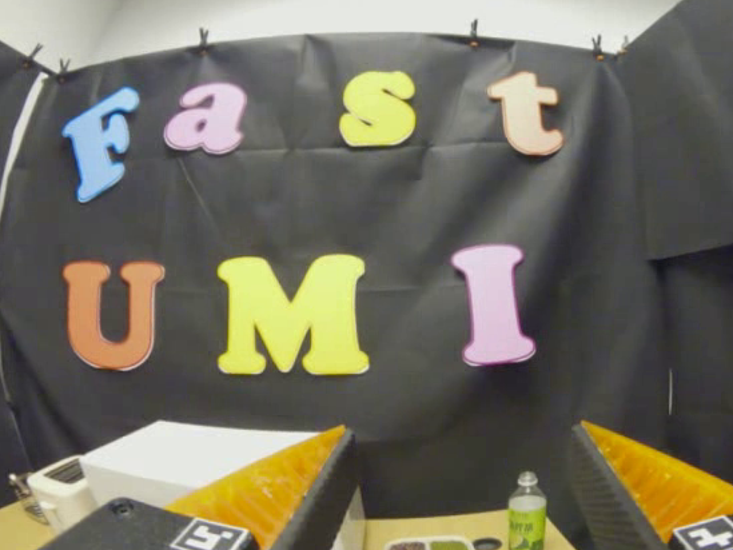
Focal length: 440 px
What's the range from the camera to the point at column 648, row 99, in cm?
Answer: 85.4 cm
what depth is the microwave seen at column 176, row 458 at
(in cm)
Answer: 62.9 cm
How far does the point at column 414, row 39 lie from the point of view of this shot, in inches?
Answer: 42.0 in
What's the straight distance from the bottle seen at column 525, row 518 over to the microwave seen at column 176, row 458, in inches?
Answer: 23.2 in
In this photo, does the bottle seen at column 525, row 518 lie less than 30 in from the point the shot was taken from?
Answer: Yes
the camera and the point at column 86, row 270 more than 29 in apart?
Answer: Yes
